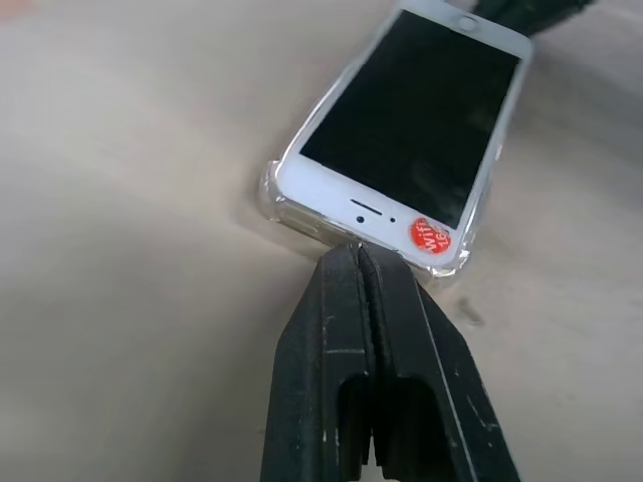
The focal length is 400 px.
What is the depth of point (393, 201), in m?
0.113
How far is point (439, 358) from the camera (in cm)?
6.0
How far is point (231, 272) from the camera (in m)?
0.102
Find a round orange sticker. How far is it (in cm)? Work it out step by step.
Position in the image: (429, 238)
Edge pixels: (411, 227), (447, 248)
Span in pixels = sqrt((447 - 411)^2 + (248 - 227)^2) = 42 px
Real span: about 1.1 cm
Depth = focal length * real span / span in pixels = 400 * 1.1 / 42 = 10.5 cm
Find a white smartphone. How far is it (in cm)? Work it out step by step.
Position in the image: (396, 150)
Edge pixels: (334, 84), (493, 162)
Span in pixels = sqrt((493 - 334)^2 + (162 - 84)^2) = 177 px
Real span: about 5.7 cm
Depth = focal length * real span / span in pixels = 400 * 5.7 / 177 = 12.9 cm
